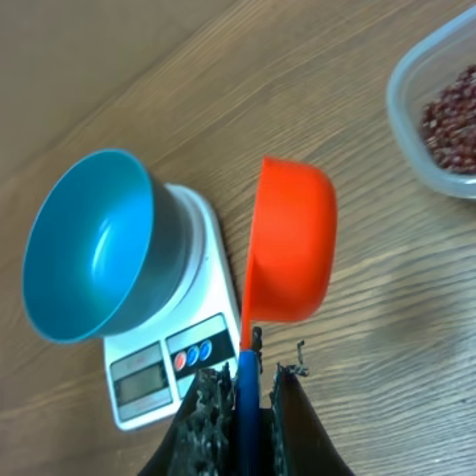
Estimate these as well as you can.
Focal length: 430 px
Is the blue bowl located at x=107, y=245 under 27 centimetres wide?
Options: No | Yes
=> Yes
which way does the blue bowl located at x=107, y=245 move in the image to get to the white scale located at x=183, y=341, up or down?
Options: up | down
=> down
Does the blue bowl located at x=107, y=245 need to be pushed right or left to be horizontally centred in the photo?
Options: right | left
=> right
